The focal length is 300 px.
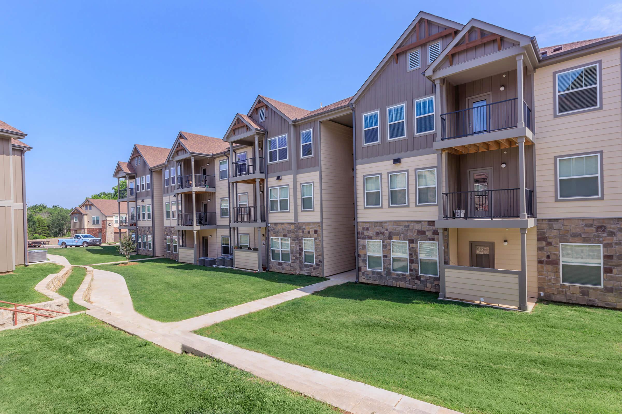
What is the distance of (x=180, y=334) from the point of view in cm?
850

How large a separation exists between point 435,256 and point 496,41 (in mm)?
8047

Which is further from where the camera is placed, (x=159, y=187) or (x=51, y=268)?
(x=159, y=187)

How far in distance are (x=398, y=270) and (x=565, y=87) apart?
8855 millimetres

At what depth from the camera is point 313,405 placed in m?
4.85

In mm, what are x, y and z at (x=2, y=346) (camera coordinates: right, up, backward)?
(-7446, -3377, -7352)

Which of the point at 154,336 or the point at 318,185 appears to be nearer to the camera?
the point at 154,336

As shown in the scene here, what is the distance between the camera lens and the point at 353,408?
482 cm

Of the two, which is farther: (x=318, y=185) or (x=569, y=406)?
(x=318, y=185)

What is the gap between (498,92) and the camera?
11.5 metres

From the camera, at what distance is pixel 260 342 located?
781 centimetres

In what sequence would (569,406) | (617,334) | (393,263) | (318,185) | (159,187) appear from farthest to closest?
1. (159,187)
2. (318,185)
3. (393,263)
4. (617,334)
5. (569,406)

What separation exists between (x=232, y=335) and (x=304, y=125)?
12.3 m

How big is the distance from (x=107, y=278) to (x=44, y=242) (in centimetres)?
3443

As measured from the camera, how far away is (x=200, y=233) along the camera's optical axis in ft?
85.0

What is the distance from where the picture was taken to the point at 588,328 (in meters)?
7.88

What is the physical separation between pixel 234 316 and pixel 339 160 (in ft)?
35.5

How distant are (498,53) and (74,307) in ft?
56.1

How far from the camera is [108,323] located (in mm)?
9242

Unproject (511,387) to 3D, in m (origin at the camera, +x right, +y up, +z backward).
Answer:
(3.54, -3.18, -5.36)

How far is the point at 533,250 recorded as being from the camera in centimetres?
1065

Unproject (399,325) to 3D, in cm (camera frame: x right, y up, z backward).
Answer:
(251, -338, -864)

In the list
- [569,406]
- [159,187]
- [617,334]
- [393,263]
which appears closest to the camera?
[569,406]
